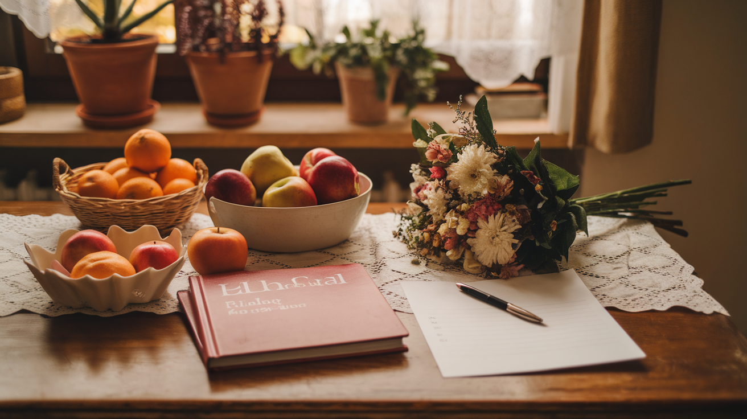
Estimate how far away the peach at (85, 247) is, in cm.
76.8
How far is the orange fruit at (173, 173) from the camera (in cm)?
103.7
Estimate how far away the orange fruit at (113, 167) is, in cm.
106.2
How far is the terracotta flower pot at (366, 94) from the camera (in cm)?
161.8
